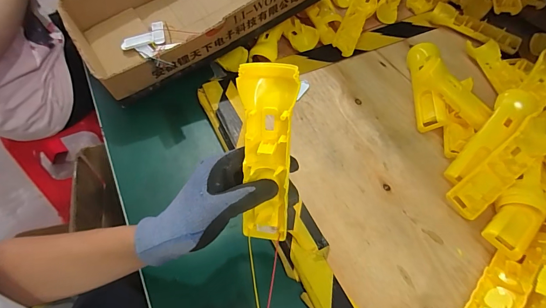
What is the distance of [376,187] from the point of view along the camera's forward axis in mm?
442

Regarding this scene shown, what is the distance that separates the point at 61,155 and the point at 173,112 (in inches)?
41.72

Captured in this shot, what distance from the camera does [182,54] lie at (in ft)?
1.590

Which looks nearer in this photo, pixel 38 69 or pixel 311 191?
pixel 311 191

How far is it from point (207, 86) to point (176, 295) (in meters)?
0.316

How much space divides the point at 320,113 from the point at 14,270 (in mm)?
431

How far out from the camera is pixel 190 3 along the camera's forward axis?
605 millimetres

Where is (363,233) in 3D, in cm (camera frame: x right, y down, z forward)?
(11.1, 9.8, 40.4)

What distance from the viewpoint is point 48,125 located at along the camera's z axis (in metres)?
0.785

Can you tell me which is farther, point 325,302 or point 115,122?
point 115,122

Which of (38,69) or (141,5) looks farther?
(38,69)

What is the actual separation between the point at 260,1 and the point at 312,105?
17.6 centimetres

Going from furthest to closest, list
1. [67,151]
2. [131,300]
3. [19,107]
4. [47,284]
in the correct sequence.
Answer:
1. [67,151]
2. [19,107]
3. [131,300]
4. [47,284]

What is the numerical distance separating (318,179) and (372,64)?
26.7 centimetres

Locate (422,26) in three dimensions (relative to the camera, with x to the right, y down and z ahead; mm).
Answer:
(295, -253, 650)

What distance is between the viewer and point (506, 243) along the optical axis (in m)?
0.370

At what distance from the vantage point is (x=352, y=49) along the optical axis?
593 mm

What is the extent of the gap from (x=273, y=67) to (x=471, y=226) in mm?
323

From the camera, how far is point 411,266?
0.384 metres

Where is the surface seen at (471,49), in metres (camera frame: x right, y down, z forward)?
(0.352, -0.184, 0.584)

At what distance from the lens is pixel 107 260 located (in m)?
0.326

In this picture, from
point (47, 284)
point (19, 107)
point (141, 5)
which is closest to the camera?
point (47, 284)

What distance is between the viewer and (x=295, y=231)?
1.306 ft
